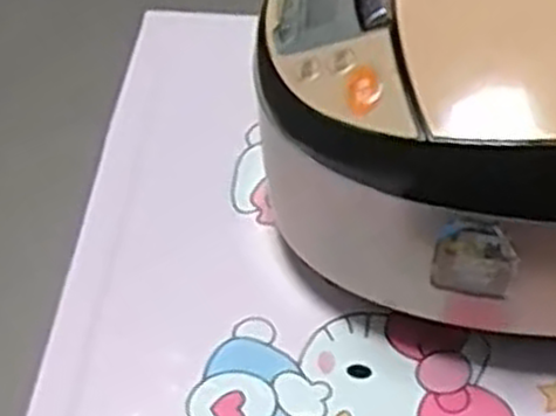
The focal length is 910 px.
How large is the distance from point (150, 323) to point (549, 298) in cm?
24.7

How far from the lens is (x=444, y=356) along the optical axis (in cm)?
58.5

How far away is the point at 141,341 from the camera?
58.0cm

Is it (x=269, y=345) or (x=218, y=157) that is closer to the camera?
(x=269, y=345)

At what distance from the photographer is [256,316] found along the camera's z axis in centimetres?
60.4

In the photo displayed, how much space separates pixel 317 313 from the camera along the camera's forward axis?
0.607m

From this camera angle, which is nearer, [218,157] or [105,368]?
[105,368]

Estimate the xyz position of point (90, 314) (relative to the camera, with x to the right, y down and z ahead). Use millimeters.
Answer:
(-123, 70, 586)

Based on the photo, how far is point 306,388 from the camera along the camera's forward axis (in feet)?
1.883

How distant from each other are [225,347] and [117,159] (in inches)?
6.82

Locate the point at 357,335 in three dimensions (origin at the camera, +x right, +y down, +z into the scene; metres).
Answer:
(0.053, 0.085, 0.600)

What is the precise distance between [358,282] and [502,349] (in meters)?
0.100

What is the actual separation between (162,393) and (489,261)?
0.711 ft

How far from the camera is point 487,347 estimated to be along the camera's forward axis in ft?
1.898

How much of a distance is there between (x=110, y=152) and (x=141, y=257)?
103mm

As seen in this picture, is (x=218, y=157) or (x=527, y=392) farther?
(x=218, y=157)

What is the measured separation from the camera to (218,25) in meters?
0.774

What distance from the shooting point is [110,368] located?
1.856 feet

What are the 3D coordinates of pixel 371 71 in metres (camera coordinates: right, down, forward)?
(0.048, -0.070, 0.482)

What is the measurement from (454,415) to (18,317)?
108.3 cm

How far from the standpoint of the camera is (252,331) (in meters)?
0.598
